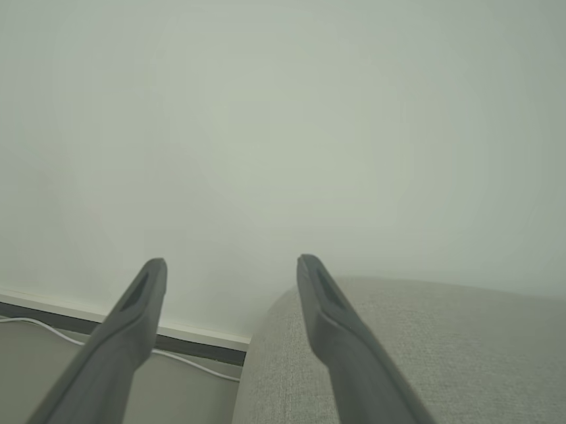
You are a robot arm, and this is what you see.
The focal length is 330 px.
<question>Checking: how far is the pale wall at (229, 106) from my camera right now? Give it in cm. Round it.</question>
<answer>44</answer>
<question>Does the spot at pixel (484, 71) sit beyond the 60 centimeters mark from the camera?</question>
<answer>nope</answer>
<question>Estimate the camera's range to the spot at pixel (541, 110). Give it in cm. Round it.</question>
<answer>42</answer>
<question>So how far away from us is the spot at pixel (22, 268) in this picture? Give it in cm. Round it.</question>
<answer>58</answer>
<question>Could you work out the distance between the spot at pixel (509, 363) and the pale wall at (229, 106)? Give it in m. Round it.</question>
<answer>0.39</answer>
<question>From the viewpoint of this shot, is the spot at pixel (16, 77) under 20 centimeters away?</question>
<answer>nope</answer>
